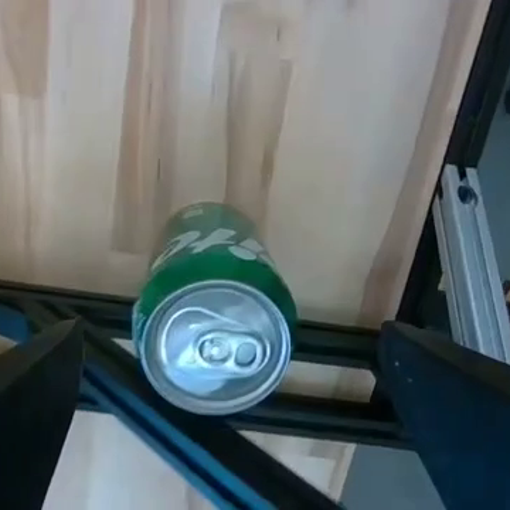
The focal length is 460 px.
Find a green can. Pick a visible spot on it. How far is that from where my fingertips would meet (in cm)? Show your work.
Where the fingertips would meet: at (235, 339), depth ≈ 11.0 cm
Green can: at (216, 329), depth ≈ 16.2 cm
Forward = object depth - fingertip depth = 16.2 - 11.0 = 5.2 cm
Right of the fingertips ≈ -0.2 cm
Down from the fingertips ≈ 0.6 cm
Total distance = √(forward² + right² + down²) = √(5.2² + (-0.2)² + 0.6²) = 5.2 cm
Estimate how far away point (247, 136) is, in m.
0.262
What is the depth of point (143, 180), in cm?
27.1
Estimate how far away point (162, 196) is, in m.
0.273
